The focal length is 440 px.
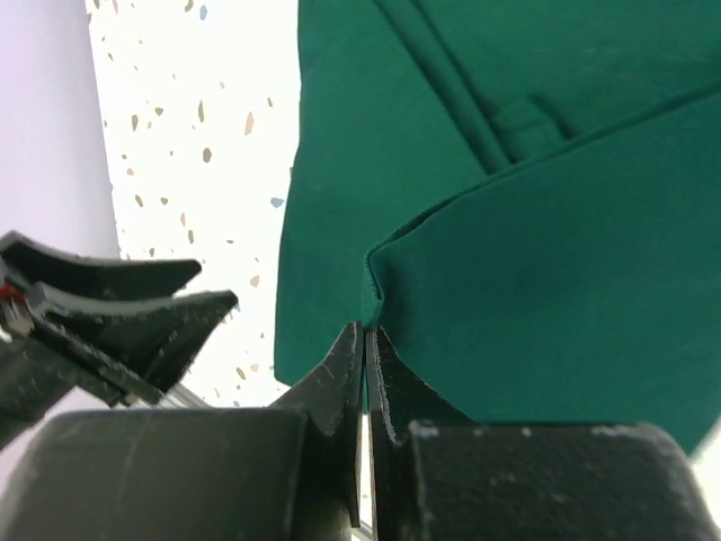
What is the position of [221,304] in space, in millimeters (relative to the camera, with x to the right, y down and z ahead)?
(-101, 19, 303)

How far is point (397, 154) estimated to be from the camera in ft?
1.082

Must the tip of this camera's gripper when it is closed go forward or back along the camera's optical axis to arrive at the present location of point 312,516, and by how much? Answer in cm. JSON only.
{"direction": "back", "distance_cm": 10.3}

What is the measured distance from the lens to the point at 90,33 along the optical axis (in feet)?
1.758

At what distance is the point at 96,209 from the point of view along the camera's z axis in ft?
2.130

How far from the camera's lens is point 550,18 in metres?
0.255

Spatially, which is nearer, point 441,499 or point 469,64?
point 441,499

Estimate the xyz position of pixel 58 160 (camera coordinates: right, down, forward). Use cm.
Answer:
(-41.8, -15.7, 58.8)

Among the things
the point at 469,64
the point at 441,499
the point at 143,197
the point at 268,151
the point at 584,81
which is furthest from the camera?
the point at 143,197

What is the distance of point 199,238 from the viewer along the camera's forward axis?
530 millimetres

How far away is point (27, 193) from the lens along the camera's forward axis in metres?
0.575

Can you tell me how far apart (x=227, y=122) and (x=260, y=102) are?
5.6 centimetres

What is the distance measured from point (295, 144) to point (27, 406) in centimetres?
27.6

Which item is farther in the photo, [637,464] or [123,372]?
[123,372]

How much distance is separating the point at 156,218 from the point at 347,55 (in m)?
0.365

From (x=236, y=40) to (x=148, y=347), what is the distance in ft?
0.959

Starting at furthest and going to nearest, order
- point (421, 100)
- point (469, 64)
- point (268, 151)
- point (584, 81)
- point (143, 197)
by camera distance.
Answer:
point (143, 197)
point (268, 151)
point (421, 100)
point (469, 64)
point (584, 81)

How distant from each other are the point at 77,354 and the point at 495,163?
278 mm

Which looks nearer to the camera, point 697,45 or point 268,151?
point 697,45

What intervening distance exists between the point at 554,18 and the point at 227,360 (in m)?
0.508

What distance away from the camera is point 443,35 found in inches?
11.52

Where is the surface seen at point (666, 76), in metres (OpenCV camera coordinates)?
(0.158, -0.107, 0.233)

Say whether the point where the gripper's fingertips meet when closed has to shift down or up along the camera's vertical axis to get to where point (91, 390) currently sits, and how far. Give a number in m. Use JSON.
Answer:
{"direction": "down", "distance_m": 0.048}

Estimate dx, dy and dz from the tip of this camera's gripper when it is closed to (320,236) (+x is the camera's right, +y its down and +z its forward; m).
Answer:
(-0.037, -0.050, 0.198)

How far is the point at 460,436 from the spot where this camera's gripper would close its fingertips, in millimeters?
117

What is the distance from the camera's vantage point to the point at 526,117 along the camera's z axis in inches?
11.00

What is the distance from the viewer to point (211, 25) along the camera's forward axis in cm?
41.5
